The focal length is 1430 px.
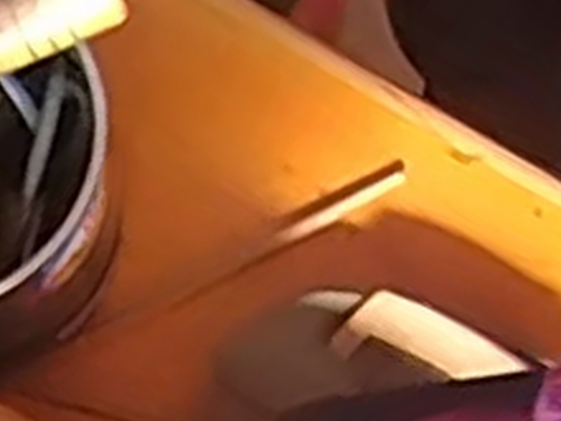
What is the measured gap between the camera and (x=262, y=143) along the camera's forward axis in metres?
0.558

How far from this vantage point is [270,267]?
53.4 cm

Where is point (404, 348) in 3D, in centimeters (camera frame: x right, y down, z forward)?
(4.4, 4.9, 50.3)

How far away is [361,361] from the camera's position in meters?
0.509

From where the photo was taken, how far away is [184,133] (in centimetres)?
55.8

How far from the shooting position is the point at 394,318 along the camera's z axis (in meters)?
0.502

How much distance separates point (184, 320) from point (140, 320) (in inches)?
0.64

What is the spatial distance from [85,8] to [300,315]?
16.7 centimetres

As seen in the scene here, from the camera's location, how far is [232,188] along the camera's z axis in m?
0.551

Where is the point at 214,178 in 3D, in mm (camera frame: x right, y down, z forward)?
(-26, -12, 552)

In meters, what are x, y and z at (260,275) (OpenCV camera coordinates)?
(-0.008, 0.024, 0.535)

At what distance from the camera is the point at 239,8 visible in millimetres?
582

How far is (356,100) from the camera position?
22.19 inches

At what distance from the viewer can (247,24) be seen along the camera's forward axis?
57.9cm

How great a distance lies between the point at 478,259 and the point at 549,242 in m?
0.028

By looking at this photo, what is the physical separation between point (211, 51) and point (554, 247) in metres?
0.156

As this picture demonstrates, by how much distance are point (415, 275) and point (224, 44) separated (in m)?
0.122
